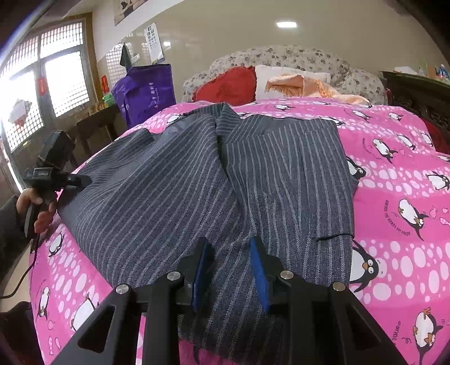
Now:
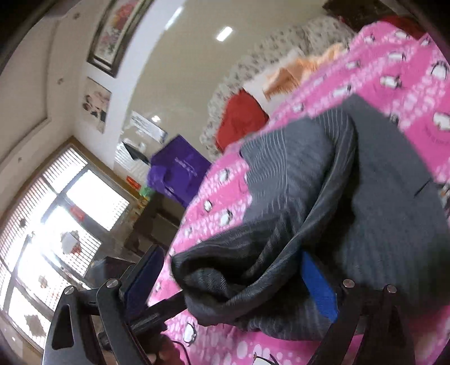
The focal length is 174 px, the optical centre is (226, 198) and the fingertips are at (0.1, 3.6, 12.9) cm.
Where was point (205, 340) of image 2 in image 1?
[63, 257]
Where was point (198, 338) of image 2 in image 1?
[59, 252]
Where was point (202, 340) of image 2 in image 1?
[61, 256]
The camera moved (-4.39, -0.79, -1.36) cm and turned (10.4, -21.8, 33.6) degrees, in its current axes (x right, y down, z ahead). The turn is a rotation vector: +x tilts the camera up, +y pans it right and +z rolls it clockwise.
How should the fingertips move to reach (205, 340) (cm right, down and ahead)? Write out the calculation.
In image 1: (63, 257)
Lens distortion: too large to triangulate
Estimated depth ≈ 20.0 cm
Right of the camera ≈ -3.2 cm
Down from the camera ≈ 21.8 cm
From the fingertips = (right, down, depth) - fingertips = (-3.2, 21.8, 20.0) - (0.1, 3.6, 12.9) = (-3.3, 18.2, 7.1) cm
Between the fingers? no
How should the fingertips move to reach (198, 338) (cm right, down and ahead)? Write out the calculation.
In image 1: (59, 252)
Lens distortion: too large to triangulate
Estimated depth ≈ 21.5 cm
Right of the camera ≈ -4.6 cm
Down from the camera ≈ 23.1 cm
From the fingertips = (right, down, depth) - fingertips = (-4.6, 23.1, 21.5) - (0.1, 3.6, 12.9) = (-4.7, 19.5, 8.6) cm
Between the fingers? no
